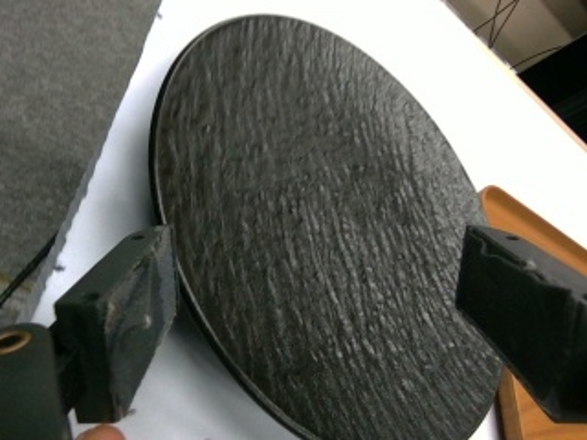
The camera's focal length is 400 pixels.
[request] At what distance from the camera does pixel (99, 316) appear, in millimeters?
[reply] It's 63 millimeters away.
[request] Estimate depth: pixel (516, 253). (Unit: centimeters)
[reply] 8.1 centimeters from the camera.
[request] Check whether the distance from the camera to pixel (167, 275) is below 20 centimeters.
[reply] Yep.
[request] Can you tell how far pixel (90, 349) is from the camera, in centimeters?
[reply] It's 6.4 centimeters away.
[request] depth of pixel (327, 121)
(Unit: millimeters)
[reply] Roughly 201 millimeters from the viewpoint.
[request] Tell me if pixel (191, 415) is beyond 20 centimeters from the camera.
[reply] Nope.
